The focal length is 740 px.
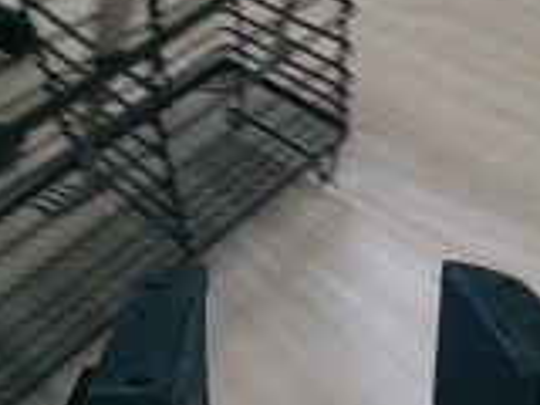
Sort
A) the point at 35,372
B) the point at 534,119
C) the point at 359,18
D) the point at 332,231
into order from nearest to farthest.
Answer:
the point at 35,372
the point at 332,231
the point at 534,119
the point at 359,18

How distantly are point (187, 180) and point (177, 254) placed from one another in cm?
4.4

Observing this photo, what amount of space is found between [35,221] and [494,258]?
0.205 meters

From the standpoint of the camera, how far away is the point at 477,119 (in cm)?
36.7

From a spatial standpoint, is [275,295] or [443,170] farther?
[443,170]

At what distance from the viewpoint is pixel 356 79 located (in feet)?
1.293

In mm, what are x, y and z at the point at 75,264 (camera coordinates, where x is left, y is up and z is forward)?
(84, -27, 318)

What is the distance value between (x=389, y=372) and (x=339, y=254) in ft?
0.198

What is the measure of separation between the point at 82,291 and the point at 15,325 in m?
0.030

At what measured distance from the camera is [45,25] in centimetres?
45.7

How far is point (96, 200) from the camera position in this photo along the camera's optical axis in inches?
13.55

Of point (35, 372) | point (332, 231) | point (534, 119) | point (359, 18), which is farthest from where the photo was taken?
point (359, 18)

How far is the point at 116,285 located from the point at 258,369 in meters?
0.074

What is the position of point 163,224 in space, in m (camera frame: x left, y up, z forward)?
(0.047, -0.010, 0.328)

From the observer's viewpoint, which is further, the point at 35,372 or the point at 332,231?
the point at 332,231

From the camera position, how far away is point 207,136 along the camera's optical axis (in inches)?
14.48

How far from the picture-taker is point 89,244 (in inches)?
12.81

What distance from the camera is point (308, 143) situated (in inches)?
14.15

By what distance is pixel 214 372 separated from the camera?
27.7 centimetres

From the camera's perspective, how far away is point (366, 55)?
1.340ft

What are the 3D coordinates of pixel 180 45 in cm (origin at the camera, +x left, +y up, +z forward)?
(5.1, 8.9, 42.9)

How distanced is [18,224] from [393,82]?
201 millimetres

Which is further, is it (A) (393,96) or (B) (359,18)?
(B) (359,18)
